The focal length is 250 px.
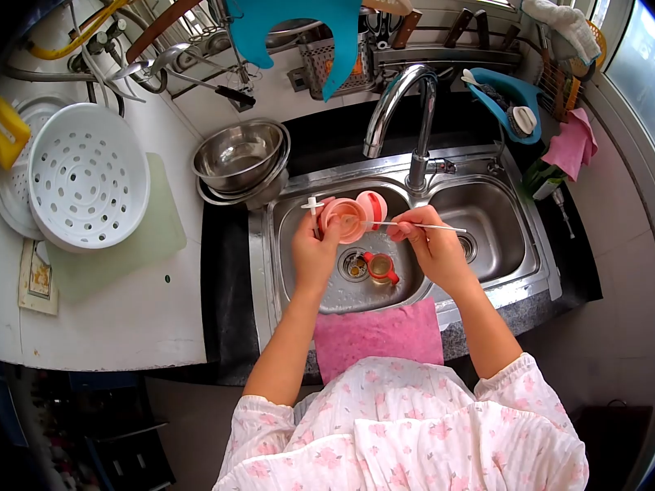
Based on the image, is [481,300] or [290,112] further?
[290,112]

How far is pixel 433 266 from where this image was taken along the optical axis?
27.6cm

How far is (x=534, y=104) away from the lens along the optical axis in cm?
38.0

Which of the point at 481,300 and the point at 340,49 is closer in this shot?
the point at 481,300

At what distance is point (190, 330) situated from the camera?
1.544 feet

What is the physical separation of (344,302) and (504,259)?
0.519m

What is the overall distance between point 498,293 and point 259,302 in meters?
0.574

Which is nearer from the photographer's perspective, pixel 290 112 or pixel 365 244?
pixel 290 112

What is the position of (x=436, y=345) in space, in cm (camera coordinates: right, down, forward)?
(23.4, 21.7, 47.8)

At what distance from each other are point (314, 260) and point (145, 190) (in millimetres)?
284

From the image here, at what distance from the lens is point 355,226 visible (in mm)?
383

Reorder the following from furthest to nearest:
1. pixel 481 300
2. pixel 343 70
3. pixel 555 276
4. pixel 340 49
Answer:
pixel 555 276, pixel 343 70, pixel 340 49, pixel 481 300

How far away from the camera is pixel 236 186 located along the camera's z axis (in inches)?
22.59

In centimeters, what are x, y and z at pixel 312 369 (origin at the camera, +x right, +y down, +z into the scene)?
(-3.6, 27.8, 51.5)

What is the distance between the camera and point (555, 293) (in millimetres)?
445

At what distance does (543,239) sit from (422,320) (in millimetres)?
416

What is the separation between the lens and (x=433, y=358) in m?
0.469

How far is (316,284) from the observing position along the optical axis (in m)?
0.338

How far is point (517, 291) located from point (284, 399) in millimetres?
557

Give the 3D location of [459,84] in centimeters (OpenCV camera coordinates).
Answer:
(37.5, -47.0, 54.5)

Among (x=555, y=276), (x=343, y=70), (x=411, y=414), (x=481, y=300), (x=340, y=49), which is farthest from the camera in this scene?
(x=555, y=276)

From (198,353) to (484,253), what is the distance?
841 mm

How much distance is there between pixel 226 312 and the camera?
590mm
